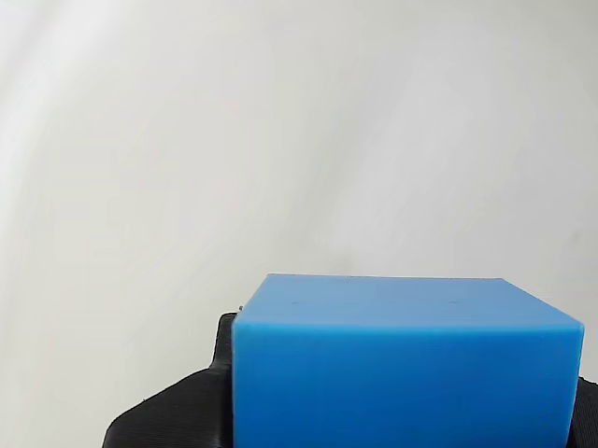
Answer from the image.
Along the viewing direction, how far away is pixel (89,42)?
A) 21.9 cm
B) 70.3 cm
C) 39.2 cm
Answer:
A)
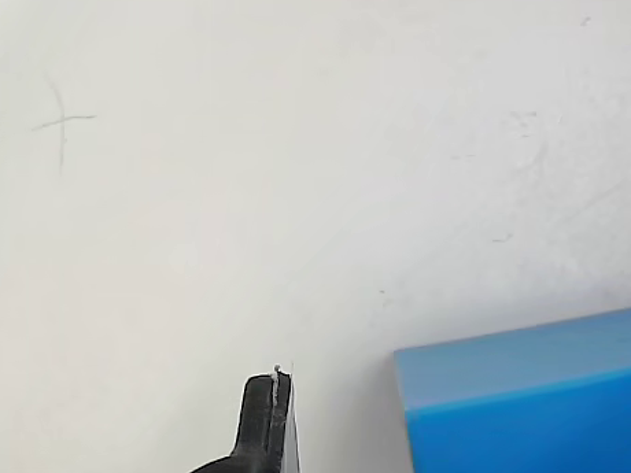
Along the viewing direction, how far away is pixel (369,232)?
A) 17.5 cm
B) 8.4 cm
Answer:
A)
